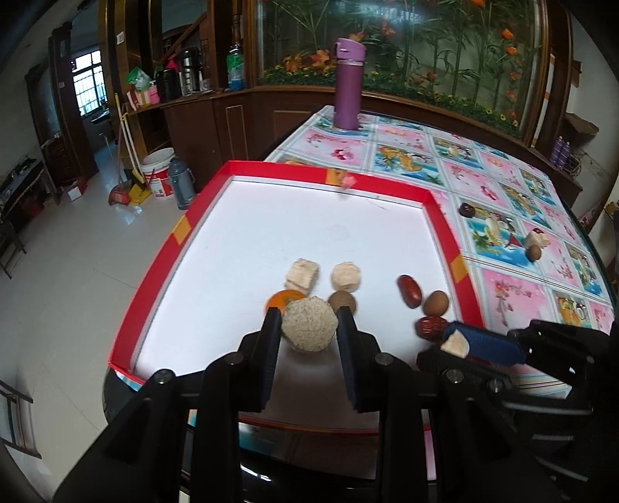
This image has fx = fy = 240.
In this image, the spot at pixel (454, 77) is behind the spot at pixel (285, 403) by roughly 751 mm.
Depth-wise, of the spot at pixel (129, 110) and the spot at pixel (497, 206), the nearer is the spot at pixel (497, 206).
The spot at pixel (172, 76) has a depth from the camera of 1024 mm.
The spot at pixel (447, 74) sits 879 mm from the camera.
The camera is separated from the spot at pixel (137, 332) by 136 mm.
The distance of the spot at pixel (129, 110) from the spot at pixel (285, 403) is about 2046 mm.
